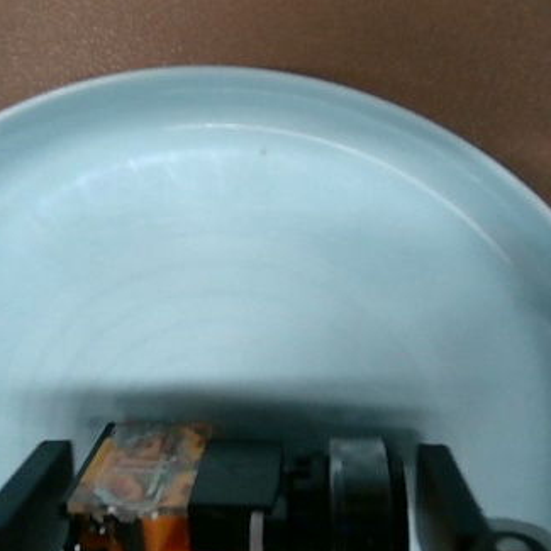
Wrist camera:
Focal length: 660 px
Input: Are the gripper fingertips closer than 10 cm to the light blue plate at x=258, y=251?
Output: yep
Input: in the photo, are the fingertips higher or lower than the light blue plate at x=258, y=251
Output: lower
